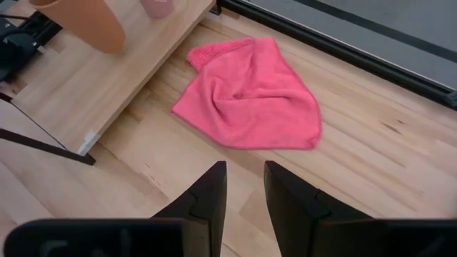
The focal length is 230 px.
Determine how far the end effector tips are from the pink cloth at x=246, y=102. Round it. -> Roughly 12 inches
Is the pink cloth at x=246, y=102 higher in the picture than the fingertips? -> Yes
